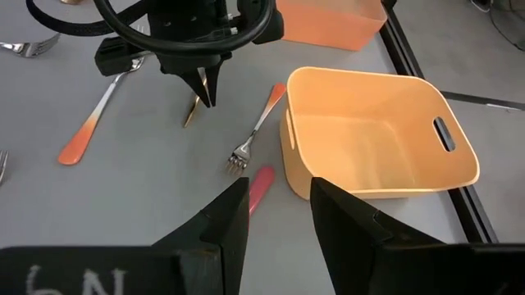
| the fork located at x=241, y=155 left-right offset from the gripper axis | 3.6 centimetres left |
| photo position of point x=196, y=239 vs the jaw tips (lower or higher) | lower |
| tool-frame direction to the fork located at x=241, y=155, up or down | down |
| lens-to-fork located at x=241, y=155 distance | 31.4 centimetres |
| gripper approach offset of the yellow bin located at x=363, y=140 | 25.1 centimetres |
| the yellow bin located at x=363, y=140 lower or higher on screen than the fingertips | higher |
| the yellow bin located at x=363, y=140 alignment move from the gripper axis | 12.8 centimetres right; 6.4 centimetres down |
